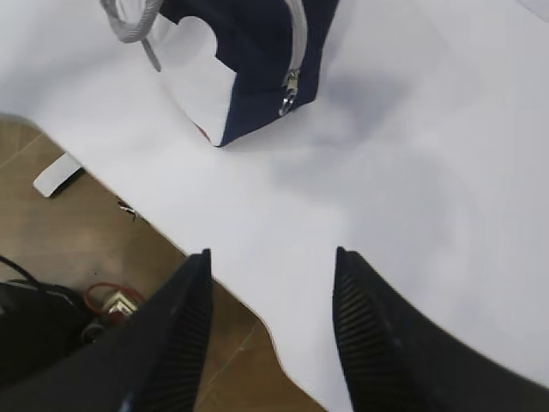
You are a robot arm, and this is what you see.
Operator: Tell me the depth offset from point (174,15) to point (104,233).
[A] 159 centimeters [B] 77 centimeters
Robot: B
Operator: Tell me the depth offset from point (230,69) to point (373,132).
[A] 63 centimeters [B] 30 centimeters [C] 14 centimeters [D] 132 centimeters
Robot: C
Operator: Tell me the depth offset from point (346,336) to point (500,106).
[A] 42 centimeters [B] 13 centimeters [C] 24 centimeters [D] 7 centimeters
Robot: A
Operator: Does point (467,291) fall at a range of less than 20 centimeters from the camera?
[A] Yes [B] No
Robot: B
